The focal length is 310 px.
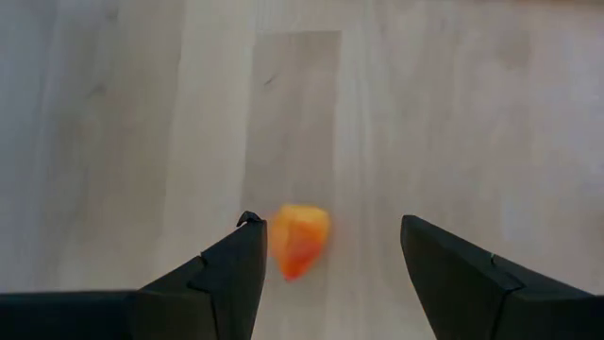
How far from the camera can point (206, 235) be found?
0.163m

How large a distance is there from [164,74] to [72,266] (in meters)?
0.125

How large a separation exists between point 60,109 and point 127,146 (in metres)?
0.058

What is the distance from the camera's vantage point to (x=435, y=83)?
0.493ft

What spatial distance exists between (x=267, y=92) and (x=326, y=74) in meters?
0.033

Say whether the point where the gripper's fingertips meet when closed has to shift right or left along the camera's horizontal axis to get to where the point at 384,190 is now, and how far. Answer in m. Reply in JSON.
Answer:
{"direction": "right", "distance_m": 0.029}

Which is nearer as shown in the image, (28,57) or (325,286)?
(325,286)

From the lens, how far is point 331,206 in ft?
0.499

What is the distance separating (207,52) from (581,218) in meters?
0.204

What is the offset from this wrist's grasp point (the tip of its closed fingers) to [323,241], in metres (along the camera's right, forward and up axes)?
(-0.002, 0.026, -0.011)

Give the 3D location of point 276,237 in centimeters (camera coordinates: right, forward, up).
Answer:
(-1.2, 13.4, -2.8)

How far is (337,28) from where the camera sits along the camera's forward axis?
0.537 ft

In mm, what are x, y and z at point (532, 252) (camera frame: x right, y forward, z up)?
(101, 133, -35)

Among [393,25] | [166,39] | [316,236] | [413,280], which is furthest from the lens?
[166,39]

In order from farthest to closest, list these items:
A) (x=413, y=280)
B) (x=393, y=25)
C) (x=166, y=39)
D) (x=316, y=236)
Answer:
(x=166, y=39) > (x=393, y=25) > (x=316, y=236) > (x=413, y=280)

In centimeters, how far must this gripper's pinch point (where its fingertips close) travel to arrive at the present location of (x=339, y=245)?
4.3

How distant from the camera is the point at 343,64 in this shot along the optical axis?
0.160 m

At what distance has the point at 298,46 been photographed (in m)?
0.167

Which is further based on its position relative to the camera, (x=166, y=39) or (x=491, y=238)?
(x=166, y=39)

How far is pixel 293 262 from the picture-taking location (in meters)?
0.132

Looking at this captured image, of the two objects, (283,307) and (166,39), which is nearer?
(283,307)

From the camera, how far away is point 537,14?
146 mm

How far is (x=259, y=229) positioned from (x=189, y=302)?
0.043 meters

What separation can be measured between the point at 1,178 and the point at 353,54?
0.760 ft

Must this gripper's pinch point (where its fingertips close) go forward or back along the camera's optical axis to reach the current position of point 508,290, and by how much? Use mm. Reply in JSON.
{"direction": "back", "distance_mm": 51}

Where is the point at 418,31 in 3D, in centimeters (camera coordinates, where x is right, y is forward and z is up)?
(5.8, 15.5, 7.2)

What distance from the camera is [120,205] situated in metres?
0.175
